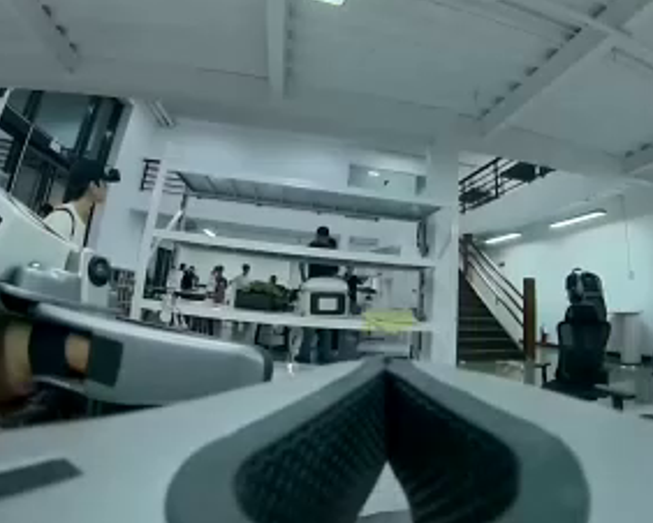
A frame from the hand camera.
### How far does the point at [373, 327] sit from the point at [561, 350]? Give it in m.
2.07 metres.

### How far does the point at [292, 5] sit from the point at [91, 52]? Give it in m.
1.88 metres.

### How far does the point at [649, 283] sit from the point at [626, 135]? Give it in m.
2.35 metres.

### I'm checking: the point at [292, 5] further than 0.9 metres from the camera? Answer yes or no.
Yes.

### Need to know if the point at [561, 350] is further from the camera than the point at [91, 52]. Answer yes or no.
Yes.

### How far does the camera sit from the point at [482, 109]? Give it in m.
2.68 metres.

### Which of the point at [649, 283] and the point at [373, 327] is at the front, depth-wise?
The point at [373, 327].

### What depth would a depth sensor at the camera report for the point at [626, 135]? Give it in m.
2.57 metres.

